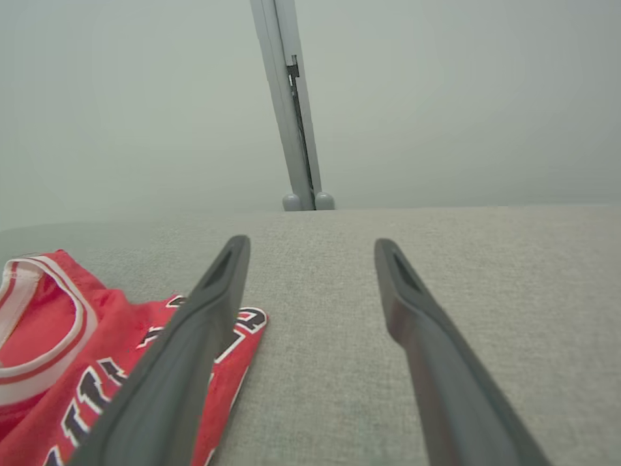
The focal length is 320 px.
Operator: the camera and pixel (312, 428) more than 260 millimetres apart? Reply YES or NO.
Robot: NO
Operator: depth of pixel (483, 154)
Robot: 539 millimetres
Operator: pixel (124, 192) or pixel (323, 369) nearer to camera
Robot: pixel (323, 369)
